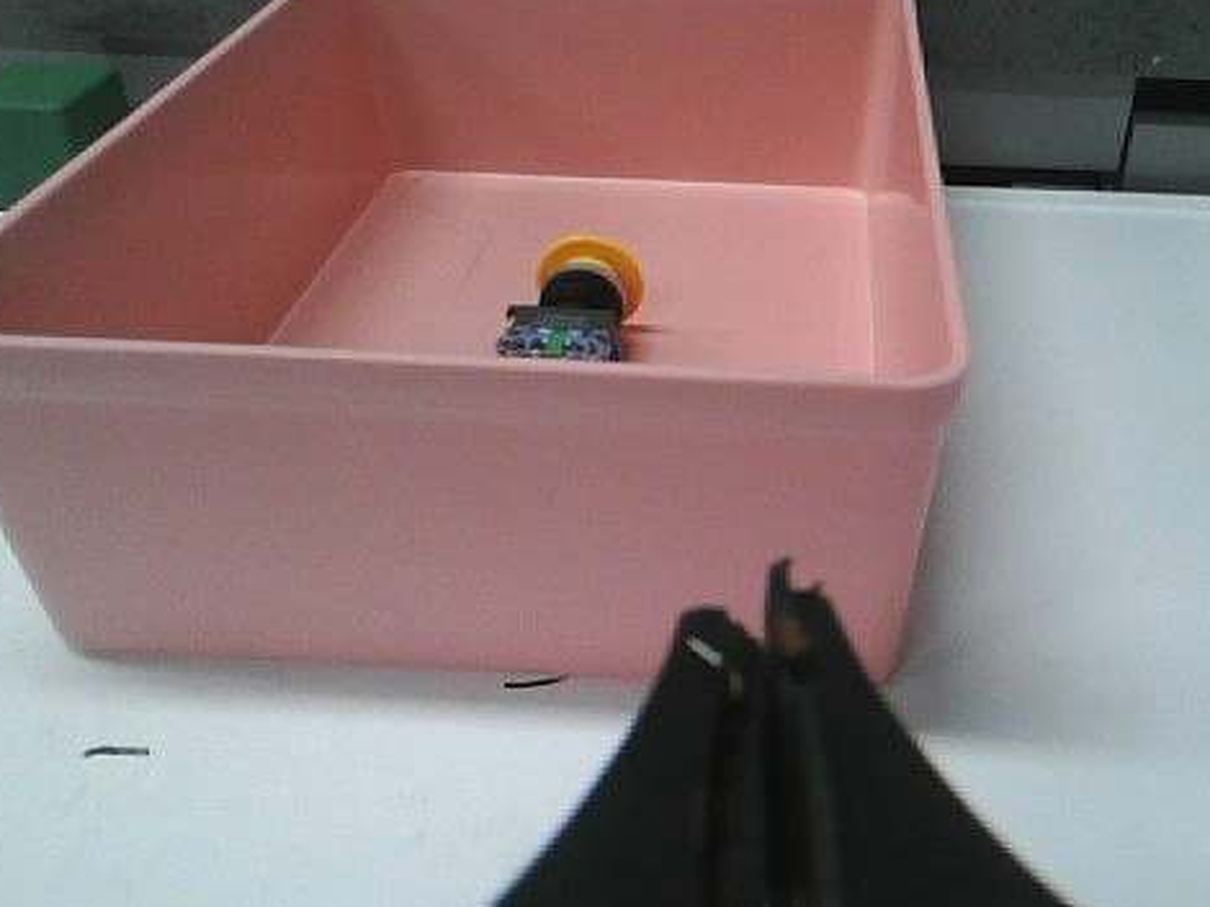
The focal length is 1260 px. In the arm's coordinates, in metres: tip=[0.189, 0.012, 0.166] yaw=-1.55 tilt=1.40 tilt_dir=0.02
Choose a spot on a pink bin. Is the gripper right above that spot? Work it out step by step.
Pink bin: pixel (438, 501)
Where the gripper would land: below the image
Gap right in the image ≈ -0.074 m
Gap up in the image ≈ 0.151 m
Image right, in the arm's axes = (cos(yaw), sin(yaw)) = (cos(-1.55), sin(-1.55)) = (0.021, -1.000)
Image up, in the arm's axes = (-sin(yaw), cos(yaw)) = (1.000, 0.021)
Move = gap right × image right + gap up × image up = -0.074 × (0.021, -1.000) + 0.151 × (1.000, 0.021) = (0.149, 0.077) m
Target = tip + move = (0.189, 0.012) + (0.149, 0.077) = (0.338, 0.089) m
Distance to move = √(0.149² + 0.077²) = 0.168 m
Lined up (within 0.02 m)? 0.168 ≥ 0.02, so no
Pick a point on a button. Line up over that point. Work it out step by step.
Button: pixel (577, 300)
Where the gripper would land: below the image
Gap right in the image ≈ -0.060 m
Gap up in the image ≈ 0.296 m
Image right, in the arm's axes = (cos(yaw), sin(yaw)) = (cos(-1.55), sin(-1.55)) = (0.021, -1.000)
Image up, in the arm's axes = (-sin(yaw), cos(yaw)) = (1.000, 0.021)
Move = gap right × image right + gap up × image up = -0.060 × (0.021, -1.000) + 0.296 × (1.000, 0.021) = (0.295, 0.066) m
Target = tip + move = (0.189, 0.012) + (0.295, 0.066) = (0.484, 0.078) m
Distance to move = √(0.295² + 0.066²) = 0.302 m
Lined up already (within 0.02 m)? 0.302 ≥ 0.02, so no
